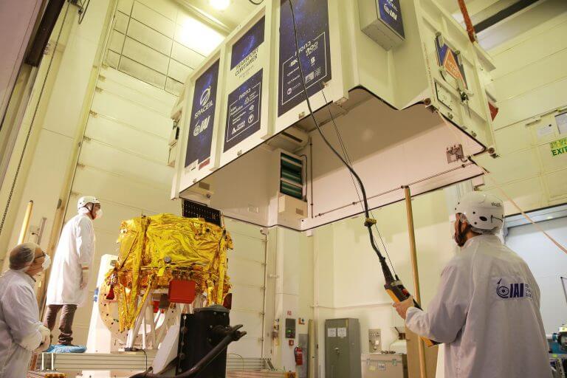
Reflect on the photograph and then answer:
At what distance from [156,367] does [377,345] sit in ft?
21.4

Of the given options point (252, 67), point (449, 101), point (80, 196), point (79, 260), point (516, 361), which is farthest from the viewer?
point (80, 196)

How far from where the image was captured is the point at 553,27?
21.7ft

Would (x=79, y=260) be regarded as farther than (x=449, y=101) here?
Yes

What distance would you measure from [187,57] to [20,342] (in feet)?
22.1

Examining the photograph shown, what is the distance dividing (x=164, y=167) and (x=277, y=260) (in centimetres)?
306

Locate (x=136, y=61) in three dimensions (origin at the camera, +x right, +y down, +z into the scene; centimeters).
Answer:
(-287, -248, 765)

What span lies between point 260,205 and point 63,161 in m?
3.52

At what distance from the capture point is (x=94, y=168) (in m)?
6.54

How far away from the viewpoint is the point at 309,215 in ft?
14.5

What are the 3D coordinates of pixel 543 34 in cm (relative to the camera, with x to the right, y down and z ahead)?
(442, -264, 671)

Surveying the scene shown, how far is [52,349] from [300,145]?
11.4 feet

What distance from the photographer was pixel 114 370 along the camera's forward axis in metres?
3.52

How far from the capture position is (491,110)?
13.4 feet

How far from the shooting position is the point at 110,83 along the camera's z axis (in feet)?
23.5

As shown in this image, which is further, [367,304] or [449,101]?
[367,304]

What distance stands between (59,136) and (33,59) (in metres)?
4.23

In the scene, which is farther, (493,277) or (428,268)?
(428,268)

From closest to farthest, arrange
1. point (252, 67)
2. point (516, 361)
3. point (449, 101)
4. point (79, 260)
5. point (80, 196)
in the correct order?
point (516, 361)
point (449, 101)
point (252, 67)
point (79, 260)
point (80, 196)

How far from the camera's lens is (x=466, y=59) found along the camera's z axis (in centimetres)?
363

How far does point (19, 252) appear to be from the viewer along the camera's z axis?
341 centimetres

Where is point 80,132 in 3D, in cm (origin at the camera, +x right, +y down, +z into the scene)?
(-338, -94, 654)

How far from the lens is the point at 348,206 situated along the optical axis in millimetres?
4047
